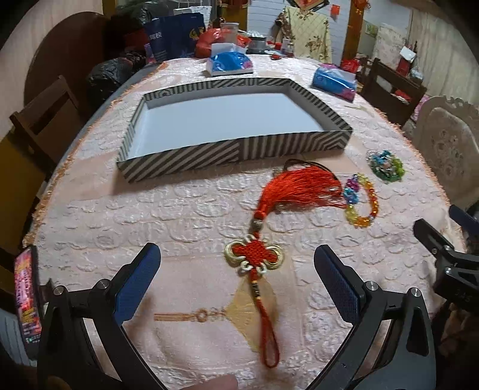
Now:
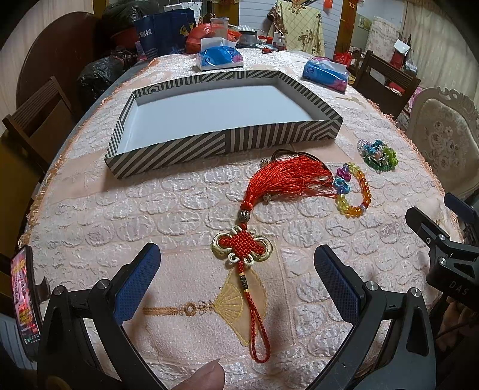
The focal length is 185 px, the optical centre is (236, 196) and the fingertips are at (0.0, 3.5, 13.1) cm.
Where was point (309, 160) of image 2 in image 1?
[320, 170]
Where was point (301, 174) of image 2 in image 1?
[312, 184]
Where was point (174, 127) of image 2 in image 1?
[186, 133]
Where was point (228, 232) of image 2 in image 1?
[241, 240]
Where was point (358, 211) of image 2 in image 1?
[366, 222]
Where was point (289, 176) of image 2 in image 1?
[300, 186]
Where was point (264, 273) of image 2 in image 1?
[276, 281]
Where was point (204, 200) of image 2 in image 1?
[217, 208]
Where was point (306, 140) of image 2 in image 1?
[317, 150]
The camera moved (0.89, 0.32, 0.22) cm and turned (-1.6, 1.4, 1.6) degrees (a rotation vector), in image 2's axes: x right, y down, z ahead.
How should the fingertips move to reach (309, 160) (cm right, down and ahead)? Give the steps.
Same point in image 1: (320, 170)
Lens distortion: small
With the camera's turn undone = (320, 170) rotated by (1.6, -1.4, -1.6) degrees = (314, 163)
Disparity in x = 314 - 309 = 5 px, too small to triangulate
Estimated depth ≈ 21.1 cm
Right of the camera ≈ 8.8 cm
Down from the camera ≈ -4.4 cm
Offset = (right, down, depth) - fingertips = (8.8, -4.4, 21.1) - (0.0, 3.5, 13.1) = (8.8, -7.9, 8.0) cm
Is that point where the fingertips would close? no
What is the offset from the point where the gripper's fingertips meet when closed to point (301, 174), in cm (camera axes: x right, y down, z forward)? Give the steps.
Same point in image 1: (312, 184)
Lens distortion: small
With the camera's turn undone = (312, 184) rotated by (1.6, -1.4, -1.6) degrees = (307, 177)
Disparity in x = 307 - 301 = 6 px, too small to triangulate
Estimated depth ≈ 19.4 cm
Right of the camera ≈ 7.1 cm
Down from the camera ≈ -2.4 cm
Offset = (right, down, depth) - fingertips = (7.1, -2.4, 19.4) - (0.0, 3.5, 13.1) = (7.1, -5.9, 6.3) cm
Is that point where the fingertips would close? no
